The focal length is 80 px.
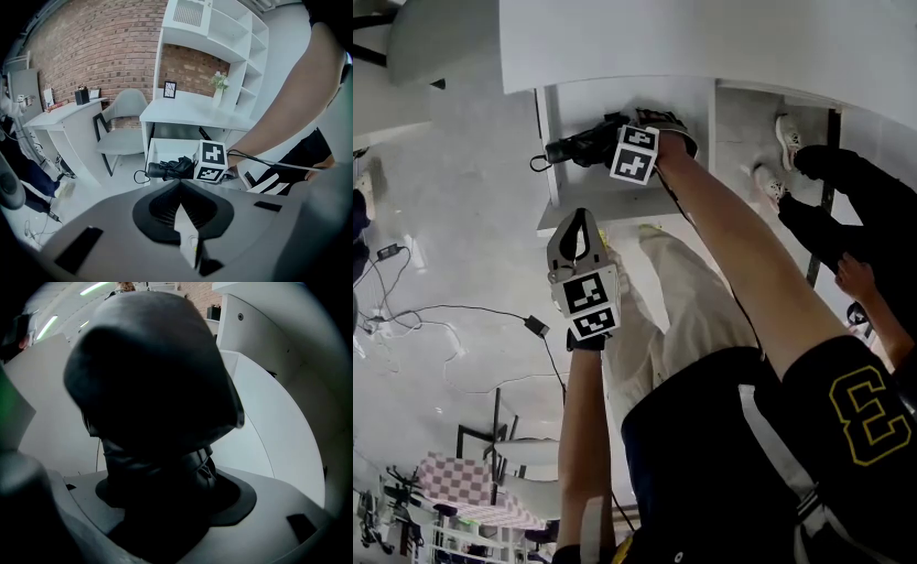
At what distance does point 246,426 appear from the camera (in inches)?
4.88

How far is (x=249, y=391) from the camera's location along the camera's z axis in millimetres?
117

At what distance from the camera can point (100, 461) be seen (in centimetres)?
10.8
